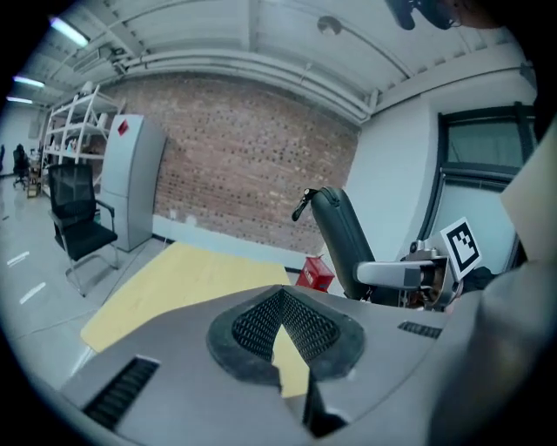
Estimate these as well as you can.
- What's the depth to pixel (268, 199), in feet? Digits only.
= 5.6
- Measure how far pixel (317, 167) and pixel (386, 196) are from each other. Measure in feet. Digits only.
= 3.1
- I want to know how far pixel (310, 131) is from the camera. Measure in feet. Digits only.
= 5.1
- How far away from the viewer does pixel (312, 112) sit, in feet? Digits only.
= 4.8
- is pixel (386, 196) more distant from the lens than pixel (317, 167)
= no
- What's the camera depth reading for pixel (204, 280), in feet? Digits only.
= 1.3
